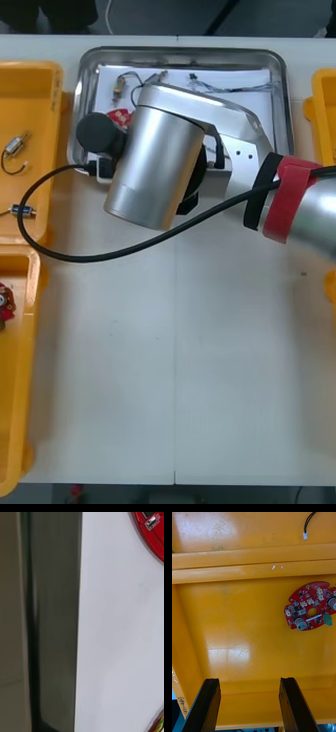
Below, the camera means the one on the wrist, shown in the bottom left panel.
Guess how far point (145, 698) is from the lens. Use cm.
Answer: About 18 cm from the camera.
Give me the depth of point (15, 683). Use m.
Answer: Estimated at 0.13 m.
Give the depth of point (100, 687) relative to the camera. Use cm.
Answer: 16 cm.
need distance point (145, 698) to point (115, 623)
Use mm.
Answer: Somewhere around 59 mm.
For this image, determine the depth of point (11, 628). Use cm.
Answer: That's 12 cm.
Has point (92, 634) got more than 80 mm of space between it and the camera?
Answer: yes
